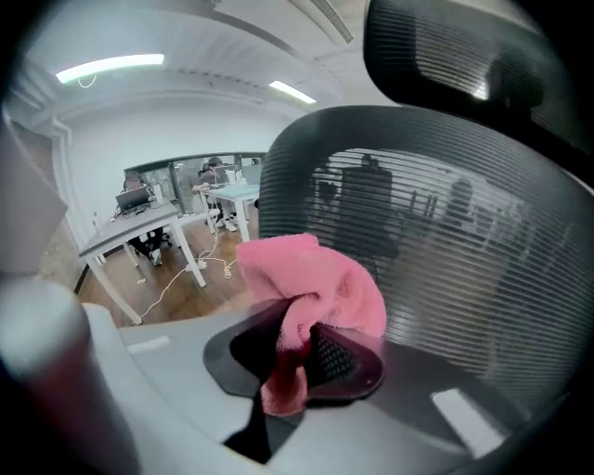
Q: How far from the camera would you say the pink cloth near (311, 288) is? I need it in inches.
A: 3.4 inches
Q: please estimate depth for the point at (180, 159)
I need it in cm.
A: 206.9 centimeters
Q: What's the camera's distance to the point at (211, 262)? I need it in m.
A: 1.463 meters
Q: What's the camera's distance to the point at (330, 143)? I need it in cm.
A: 9.6 centimeters
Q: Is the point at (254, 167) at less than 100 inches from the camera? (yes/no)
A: yes
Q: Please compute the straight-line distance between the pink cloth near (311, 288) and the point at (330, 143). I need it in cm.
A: 10.7 centimeters
